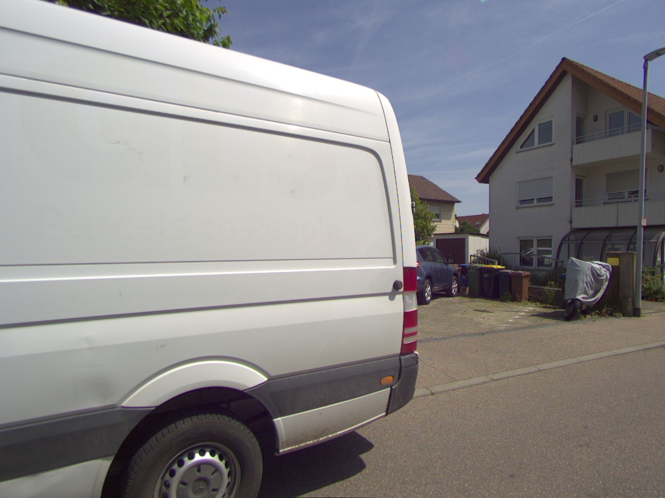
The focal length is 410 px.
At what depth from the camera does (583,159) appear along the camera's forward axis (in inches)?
707

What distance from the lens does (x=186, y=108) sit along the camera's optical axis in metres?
2.08

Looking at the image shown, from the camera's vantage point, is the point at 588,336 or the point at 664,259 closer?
the point at 588,336

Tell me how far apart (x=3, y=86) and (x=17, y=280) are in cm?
78

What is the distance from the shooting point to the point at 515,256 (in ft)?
68.4

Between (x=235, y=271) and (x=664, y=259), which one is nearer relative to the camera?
(x=235, y=271)

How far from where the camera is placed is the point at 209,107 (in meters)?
2.16

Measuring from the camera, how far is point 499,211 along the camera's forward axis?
850 inches

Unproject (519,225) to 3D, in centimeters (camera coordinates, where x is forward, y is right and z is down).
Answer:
(2059, 942, -115)

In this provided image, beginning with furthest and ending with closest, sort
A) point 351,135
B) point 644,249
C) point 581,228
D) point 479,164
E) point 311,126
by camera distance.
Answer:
point 479,164
point 581,228
point 644,249
point 351,135
point 311,126

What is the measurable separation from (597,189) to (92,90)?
21.5 metres

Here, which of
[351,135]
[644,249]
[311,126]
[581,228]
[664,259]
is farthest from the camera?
[581,228]

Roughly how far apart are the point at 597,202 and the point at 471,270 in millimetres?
7643

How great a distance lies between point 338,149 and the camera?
2568 mm

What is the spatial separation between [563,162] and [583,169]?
4.49 ft

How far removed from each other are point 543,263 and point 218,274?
805 inches

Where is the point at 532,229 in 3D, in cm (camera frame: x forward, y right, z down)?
(1995, 976, -91)

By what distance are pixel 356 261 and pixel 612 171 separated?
20228 mm

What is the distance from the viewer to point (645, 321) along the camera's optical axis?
9119 mm

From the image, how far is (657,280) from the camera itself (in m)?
14.4

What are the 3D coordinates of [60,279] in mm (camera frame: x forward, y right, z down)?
(1748, -1160, 123)

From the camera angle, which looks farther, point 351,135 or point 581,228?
point 581,228

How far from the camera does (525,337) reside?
7134 millimetres
